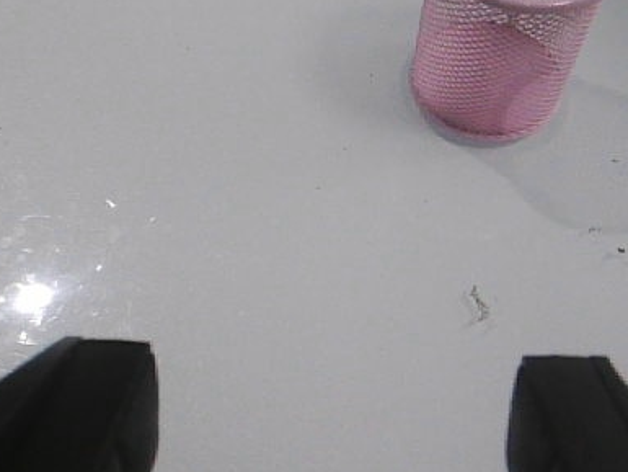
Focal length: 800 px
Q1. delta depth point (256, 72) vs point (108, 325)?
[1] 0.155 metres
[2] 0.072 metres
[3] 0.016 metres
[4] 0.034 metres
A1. 2

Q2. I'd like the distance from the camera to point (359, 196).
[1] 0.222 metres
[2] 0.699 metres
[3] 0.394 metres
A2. 3

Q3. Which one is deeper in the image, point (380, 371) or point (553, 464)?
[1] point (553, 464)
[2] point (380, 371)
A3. 2

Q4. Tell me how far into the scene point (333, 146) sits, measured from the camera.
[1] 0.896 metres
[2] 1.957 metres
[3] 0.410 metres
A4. 3

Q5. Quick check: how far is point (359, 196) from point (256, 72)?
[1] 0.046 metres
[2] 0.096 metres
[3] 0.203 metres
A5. 2

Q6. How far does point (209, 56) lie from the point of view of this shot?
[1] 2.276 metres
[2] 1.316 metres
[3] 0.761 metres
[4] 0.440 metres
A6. 4

